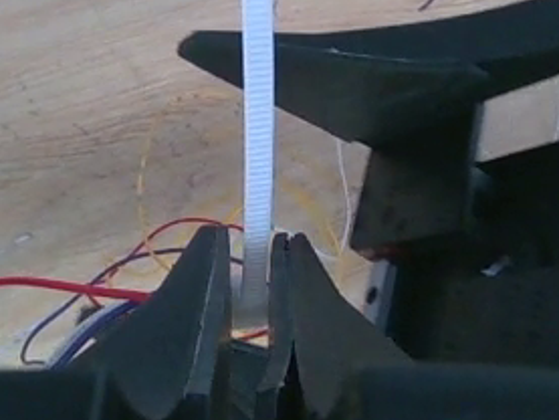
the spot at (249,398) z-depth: 20.9 cm.
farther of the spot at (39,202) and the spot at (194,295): The spot at (39,202).
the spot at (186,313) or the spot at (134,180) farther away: The spot at (134,180).
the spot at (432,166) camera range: 24.8 cm.
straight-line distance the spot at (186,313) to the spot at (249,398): 11.5 cm.
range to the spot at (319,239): 46.9 cm.
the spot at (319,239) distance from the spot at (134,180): 11.4 cm.
